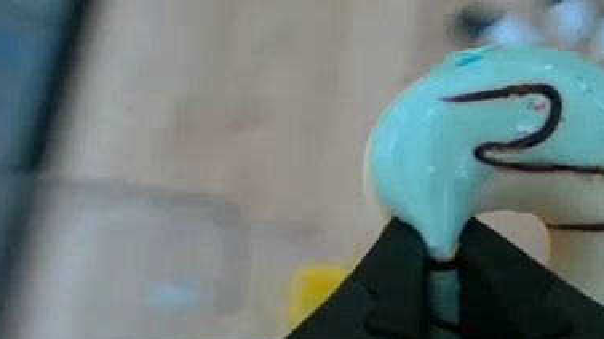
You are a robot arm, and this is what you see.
Estimate the real-world distance between the spot at (320, 311) and the spot at (242, 34).
1) 353 mm
2) 238 mm
1)
For this image, is the camera closer to the spot at (320, 211) or not, when compared with the spot at (242, 34)?
1) No
2) Yes
2)
is the spot at (320, 311) behind the spot at (173, 141) depth-wise
1) Yes
2) No
2)
Do you think the spot at (158, 144) or the spot at (467, 32) is closer to the camera?
1) the spot at (158, 144)
2) the spot at (467, 32)
2)
From the camera, how far is the spot at (216, 263)?
1) 175 mm
2) 1608 mm
3) 767 mm
4) 366 mm
4)
What's the distance between the spot at (173, 141) and the spot at (320, 211)?
1) 385 mm
2) 229 mm
3) 136 mm
3)
